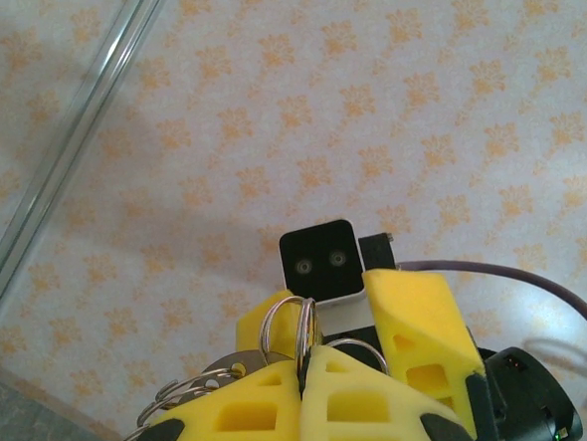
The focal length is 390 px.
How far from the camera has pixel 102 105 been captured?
59.9 cm

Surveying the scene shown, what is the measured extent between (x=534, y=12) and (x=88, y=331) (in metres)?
0.849

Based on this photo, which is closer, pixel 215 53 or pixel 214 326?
pixel 215 53

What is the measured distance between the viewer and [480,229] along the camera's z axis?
1.978ft

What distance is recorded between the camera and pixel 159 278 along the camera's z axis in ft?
2.071

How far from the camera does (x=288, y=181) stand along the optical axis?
0.609 metres

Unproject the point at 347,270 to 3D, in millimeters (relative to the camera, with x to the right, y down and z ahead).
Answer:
(28, 26, 202)

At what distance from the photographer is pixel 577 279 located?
60.5cm

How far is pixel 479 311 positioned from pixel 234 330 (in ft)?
1.293

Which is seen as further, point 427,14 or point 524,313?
point 524,313

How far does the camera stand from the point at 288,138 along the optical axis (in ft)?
1.974

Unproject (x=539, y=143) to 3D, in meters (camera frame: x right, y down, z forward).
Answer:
(0.373, -0.116, 0.585)

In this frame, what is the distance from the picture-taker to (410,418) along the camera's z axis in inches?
2.41

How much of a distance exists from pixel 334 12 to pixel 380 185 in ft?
0.870

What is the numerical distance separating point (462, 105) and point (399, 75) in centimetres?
10.4

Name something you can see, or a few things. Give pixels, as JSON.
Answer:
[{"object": "keyring", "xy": [302, 330]}]

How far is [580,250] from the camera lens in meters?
0.600

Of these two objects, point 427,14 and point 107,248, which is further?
point 107,248
